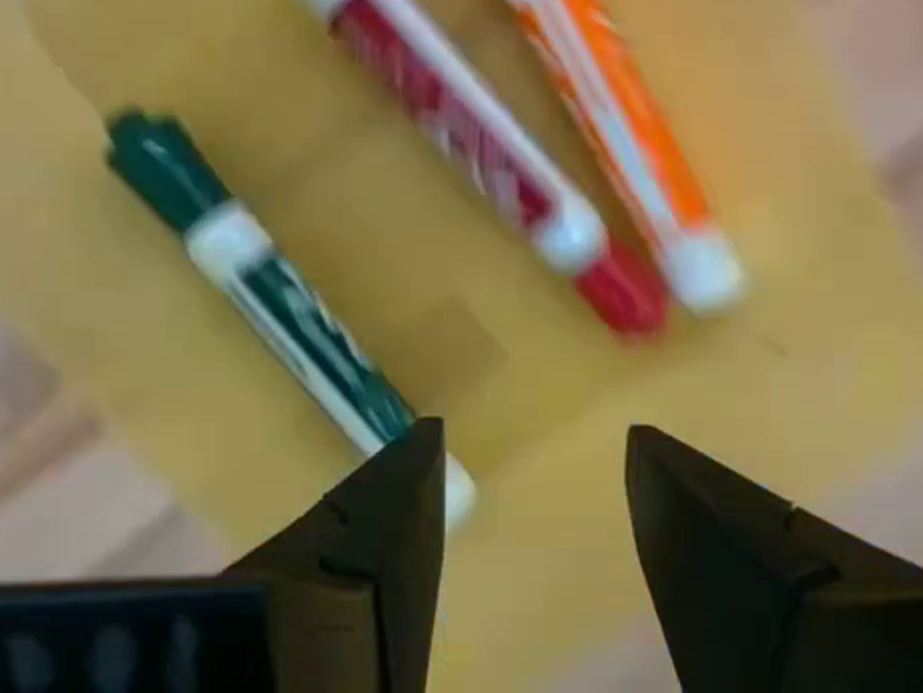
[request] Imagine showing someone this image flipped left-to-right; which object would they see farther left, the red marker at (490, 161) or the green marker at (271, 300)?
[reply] the red marker
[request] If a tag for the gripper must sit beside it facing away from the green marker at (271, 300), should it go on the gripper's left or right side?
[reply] right
